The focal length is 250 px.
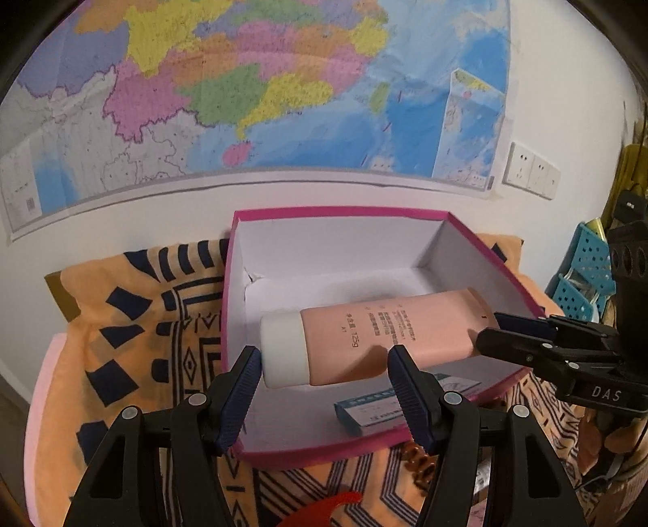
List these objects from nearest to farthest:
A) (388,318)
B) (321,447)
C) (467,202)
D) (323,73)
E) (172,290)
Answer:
(321,447), (388,318), (323,73), (172,290), (467,202)

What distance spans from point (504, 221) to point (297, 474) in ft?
1.839

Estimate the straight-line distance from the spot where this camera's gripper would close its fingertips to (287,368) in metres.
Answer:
0.023

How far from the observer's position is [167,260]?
278 millimetres

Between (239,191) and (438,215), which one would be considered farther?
(438,215)

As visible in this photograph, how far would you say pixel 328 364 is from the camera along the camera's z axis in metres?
0.121

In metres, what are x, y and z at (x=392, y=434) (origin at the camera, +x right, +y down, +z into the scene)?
(0.035, 0.079, 0.112)

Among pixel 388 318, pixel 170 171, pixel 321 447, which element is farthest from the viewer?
pixel 170 171

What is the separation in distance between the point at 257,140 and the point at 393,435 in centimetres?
30.7

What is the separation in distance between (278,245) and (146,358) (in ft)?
0.701

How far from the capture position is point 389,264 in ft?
1.203

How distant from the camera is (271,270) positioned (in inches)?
12.64

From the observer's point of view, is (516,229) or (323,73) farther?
(516,229)

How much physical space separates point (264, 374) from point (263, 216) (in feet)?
0.649

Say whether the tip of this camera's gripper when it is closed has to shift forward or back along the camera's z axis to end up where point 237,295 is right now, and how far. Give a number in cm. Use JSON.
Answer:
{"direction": "forward", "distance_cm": 9.6}

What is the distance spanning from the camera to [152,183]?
0.784 ft

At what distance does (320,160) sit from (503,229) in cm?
42.1

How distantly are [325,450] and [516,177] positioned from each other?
1.745 feet

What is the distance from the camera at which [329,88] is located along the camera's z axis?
0.734ft

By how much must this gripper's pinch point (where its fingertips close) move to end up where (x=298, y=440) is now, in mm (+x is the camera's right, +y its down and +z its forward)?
(-23, 100, 56)

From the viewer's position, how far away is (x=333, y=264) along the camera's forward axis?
33.9cm

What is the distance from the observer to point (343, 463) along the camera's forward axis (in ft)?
0.575

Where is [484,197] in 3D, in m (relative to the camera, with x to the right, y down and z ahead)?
(0.292, -0.162, 0.371)

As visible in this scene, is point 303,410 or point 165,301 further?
point 165,301

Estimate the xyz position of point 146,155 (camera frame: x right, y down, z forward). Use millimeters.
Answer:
(-217, -158, 214)

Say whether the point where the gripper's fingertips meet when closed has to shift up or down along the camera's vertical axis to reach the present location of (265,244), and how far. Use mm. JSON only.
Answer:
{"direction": "up", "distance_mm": 84}

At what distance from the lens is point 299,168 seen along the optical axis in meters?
0.284
